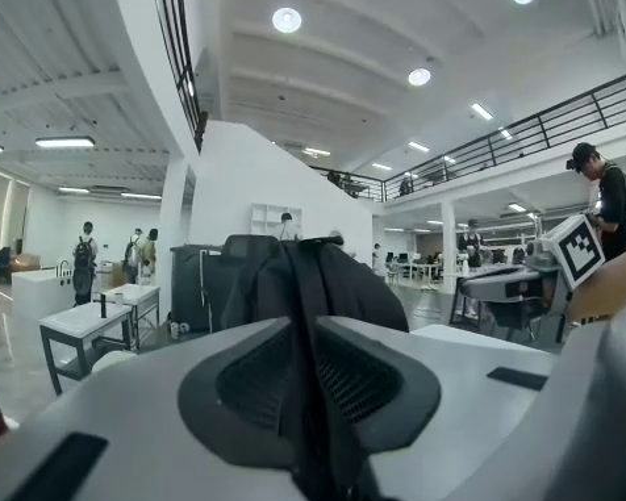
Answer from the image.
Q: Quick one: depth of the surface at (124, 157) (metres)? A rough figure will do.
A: ~2.34m.
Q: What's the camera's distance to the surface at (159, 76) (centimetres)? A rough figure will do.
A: ~106cm.
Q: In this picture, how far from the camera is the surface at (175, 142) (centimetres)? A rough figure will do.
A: ~191cm.
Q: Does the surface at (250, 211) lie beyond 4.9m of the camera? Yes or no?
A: No.
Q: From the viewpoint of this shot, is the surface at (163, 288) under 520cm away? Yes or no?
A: Yes.
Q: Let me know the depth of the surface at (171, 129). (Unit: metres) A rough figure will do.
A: ~1.67m.
